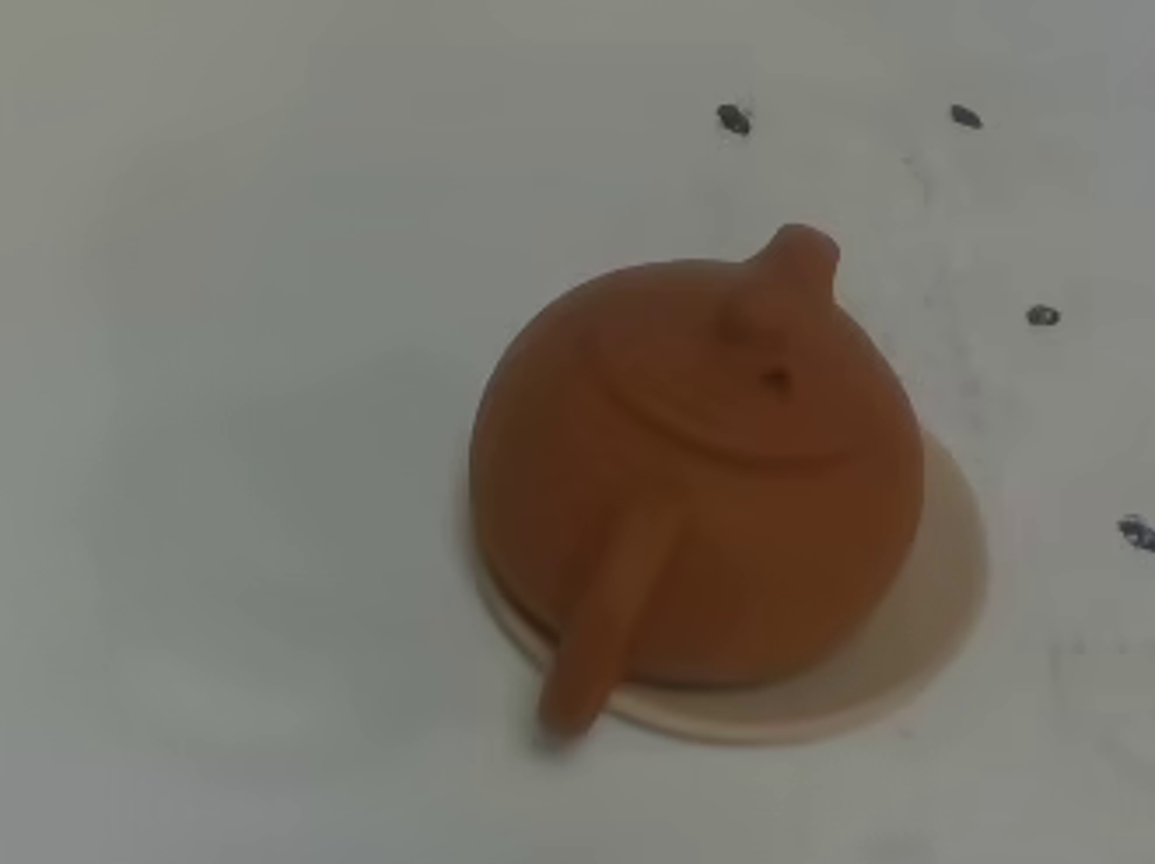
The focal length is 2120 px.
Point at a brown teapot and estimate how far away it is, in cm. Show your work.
Pixel: (694, 438)
Opposite edges: (478, 535), (913, 416)
Apparent size = √((913 - 478)² + (535 - 416)²) = 451 px
Physical size ≈ 8.6 cm
Depth = focal length · physical size / apparent size = 2120 · 8.6 / 451 = 40.4 cm
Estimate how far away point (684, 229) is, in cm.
53.4
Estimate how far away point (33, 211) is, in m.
0.518
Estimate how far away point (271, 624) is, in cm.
44.5
